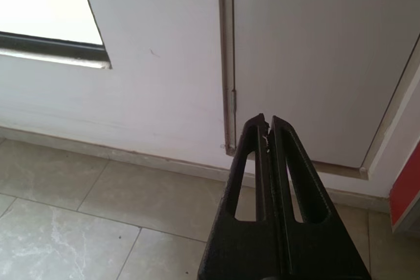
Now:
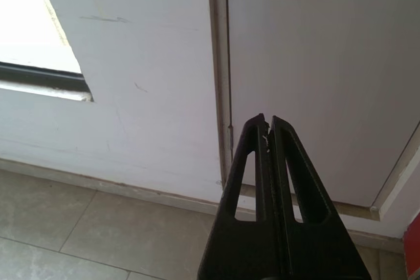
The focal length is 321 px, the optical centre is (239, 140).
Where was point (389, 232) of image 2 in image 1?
[377, 192]
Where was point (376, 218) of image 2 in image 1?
[365, 178]
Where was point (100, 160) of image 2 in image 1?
[115, 128]
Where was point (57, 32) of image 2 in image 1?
[82, 5]
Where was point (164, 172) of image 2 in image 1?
[173, 138]
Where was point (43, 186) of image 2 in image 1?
[60, 156]
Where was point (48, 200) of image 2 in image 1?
[65, 167]
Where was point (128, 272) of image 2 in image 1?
[140, 228]
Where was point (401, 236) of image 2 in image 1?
[387, 195]
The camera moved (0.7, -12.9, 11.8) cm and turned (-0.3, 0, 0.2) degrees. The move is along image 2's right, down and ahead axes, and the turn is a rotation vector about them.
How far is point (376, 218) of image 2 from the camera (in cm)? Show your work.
Match in image 1: (365, 178)
Lens distortion: small
Corrected for the turn = (365, 178) rotated by (0.3, 0, -0.2) degrees = (365, 176)
Parallax in y = 176 - 218 = -42 px
Pixels from centre = 176 - 140 = 36 px
Depth = (focal length * move down - pixels from centre * move ahead) / parallax = (321 * (-12.9) - 36 * 11.8) / (-42) = (-4140.9 - 424.8) / (-42) = -4565.7 / (-42) = 108.7 cm
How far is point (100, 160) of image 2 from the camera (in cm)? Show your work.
Match in image 1: (115, 128)
Lens distortion: small
Corrected for the turn = (115, 128) rotated by (0.3, 0, -0.2) degrees = (115, 127)
Parallax in y = 127 - 160 = -33 px
Pixels from centre = 127 - 140 = -13 px
Depth = (focal length * move down - pixels from centre * move ahead) / parallax = (321 * (-12.9) - (-13) * 11.8) / (-33) = (-4140.9 - (-153.4)) / (-33) = -3987.5 / (-33) = 120.8 cm
